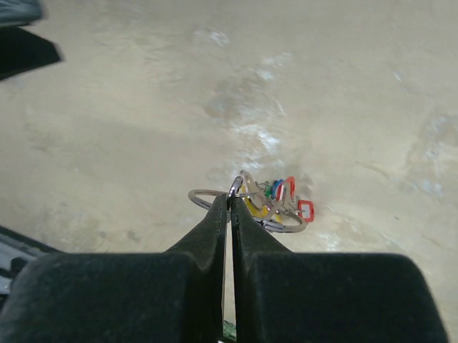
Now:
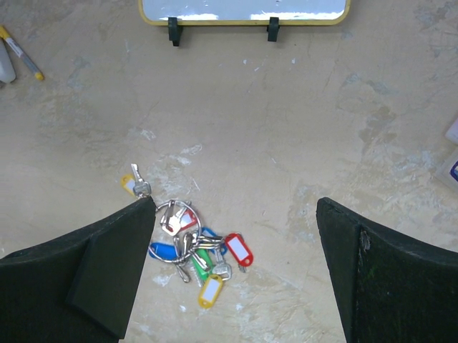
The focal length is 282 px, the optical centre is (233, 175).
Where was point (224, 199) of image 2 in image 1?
[317, 129]
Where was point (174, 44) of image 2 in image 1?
out of view
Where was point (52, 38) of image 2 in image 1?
out of view
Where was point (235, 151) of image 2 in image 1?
[338, 61]
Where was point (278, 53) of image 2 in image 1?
out of view
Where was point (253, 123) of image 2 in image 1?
[372, 17]
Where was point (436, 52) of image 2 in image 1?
out of view
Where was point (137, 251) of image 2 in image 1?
on the gripper
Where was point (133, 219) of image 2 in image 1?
on the gripper
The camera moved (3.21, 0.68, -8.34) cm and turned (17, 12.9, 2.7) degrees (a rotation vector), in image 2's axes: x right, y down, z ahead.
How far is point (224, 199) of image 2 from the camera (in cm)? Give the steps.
Match in image 1: (317, 129)
Lens distortion: small
Without the rotation = (317, 129) rotated by (-17, -12.9, -2.7) degrees = (250, 211)
Disparity in x = 250 - 224 = 26 px
Pixels from centre = 250 - 233 = 17 px
Depth = (focal length * move right - pixels from centre * move ahead) / disparity = (282 * 3.21 - 17 * (-8.34)) / 26 = (905.22 - (-141.78)) / 26 = 1047 / 26 = 40.3 cm
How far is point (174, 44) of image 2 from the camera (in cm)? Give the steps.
Match in image 1: out of view, so can't triangulate
Depth: about 42.9 cm
